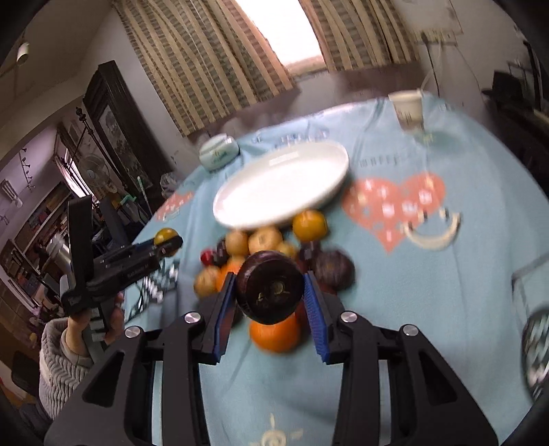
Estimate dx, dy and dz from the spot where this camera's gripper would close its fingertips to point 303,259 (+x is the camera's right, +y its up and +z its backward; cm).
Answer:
(3.3, -0.2, -9.7)

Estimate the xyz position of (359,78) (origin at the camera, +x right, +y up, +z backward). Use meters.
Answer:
(0.451, 0.752, -0.834)

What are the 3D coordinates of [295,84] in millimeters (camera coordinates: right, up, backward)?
(129, 762, -966)

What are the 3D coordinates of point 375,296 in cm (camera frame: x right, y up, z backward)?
(9.7, -6.8, -17.2)

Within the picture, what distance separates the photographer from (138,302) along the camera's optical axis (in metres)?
0.323

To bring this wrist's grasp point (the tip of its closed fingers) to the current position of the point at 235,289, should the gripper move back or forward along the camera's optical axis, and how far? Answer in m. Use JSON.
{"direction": "back", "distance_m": 0.019}

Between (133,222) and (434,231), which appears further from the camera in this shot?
(133,222)

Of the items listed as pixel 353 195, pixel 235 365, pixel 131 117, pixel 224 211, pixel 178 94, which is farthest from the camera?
pixel 131 117

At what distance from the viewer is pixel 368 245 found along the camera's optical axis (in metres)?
0.218

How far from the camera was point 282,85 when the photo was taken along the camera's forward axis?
94.5 cm

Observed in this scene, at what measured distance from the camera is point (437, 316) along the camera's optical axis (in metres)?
0.125

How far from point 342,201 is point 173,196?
0.564m

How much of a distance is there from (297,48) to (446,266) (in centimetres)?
118.6

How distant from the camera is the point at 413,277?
0.538ft

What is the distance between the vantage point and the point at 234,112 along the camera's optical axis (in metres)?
1.083

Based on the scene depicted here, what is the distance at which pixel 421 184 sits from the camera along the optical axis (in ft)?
0.777

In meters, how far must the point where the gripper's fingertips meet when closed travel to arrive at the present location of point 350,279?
0.093

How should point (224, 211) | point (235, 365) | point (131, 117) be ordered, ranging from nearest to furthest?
point (235, 365)
point (224, 211)
point (131, 117)

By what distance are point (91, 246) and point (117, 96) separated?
1.776 m

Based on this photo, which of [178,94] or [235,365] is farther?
[178,94]

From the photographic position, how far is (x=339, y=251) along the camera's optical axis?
0.667ft

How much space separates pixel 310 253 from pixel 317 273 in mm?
31

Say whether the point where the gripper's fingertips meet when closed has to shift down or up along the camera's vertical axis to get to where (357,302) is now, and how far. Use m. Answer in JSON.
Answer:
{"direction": "down", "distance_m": 0.037}

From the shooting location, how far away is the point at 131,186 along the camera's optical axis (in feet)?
5.662

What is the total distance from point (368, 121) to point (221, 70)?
906 millimetres

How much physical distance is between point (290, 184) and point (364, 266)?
22.0 centimetres

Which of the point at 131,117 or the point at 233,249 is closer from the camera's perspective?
the point at 233,249
